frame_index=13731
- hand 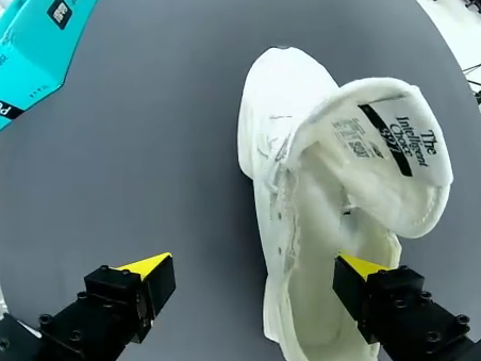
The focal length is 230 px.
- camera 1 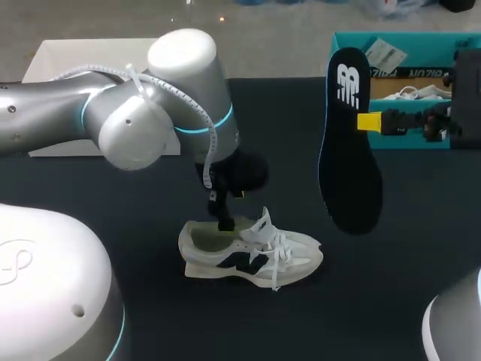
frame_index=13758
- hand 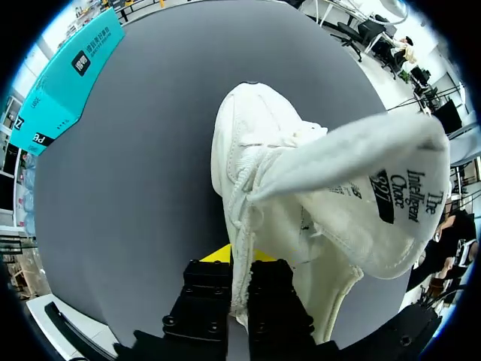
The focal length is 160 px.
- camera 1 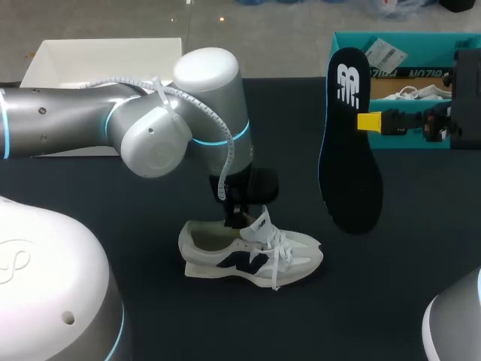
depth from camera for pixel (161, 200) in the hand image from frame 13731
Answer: Roughly 21.6 cm.
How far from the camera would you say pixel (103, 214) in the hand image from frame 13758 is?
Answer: Roughly 15.8 cm.
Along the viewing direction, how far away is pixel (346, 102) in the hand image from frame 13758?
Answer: Roughly 21.0 cm.
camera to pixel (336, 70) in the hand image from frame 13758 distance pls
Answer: Roughly 22.7 cm.
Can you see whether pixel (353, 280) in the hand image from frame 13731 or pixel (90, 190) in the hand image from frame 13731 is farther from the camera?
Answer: Pixel (90, 190) in the hand image from frame 13731.
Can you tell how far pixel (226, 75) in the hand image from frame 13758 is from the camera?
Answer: Roughly 20.0 cm.
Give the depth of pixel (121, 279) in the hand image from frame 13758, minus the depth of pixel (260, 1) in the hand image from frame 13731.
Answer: -10.5 cm.
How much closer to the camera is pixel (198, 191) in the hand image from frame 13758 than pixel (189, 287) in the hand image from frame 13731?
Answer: 2.9 cm.
